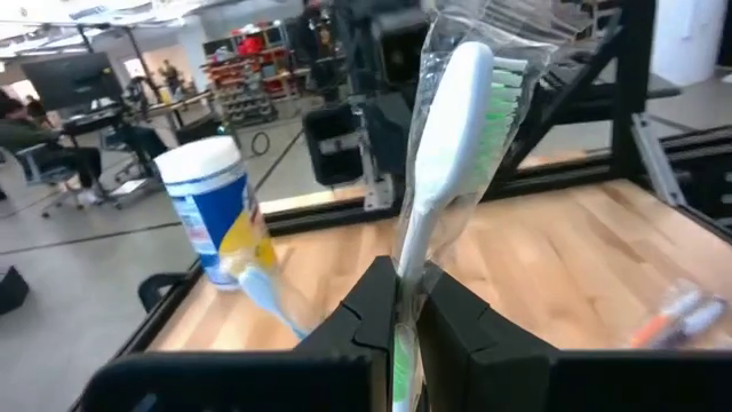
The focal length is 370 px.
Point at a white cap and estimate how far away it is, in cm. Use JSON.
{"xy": [204, 156], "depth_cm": 46.8}
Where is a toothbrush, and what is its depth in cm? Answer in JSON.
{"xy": [469, 124], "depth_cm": 7.9}
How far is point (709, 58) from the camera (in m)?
3.087
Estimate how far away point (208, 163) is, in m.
0.464
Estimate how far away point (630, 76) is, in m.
0.553
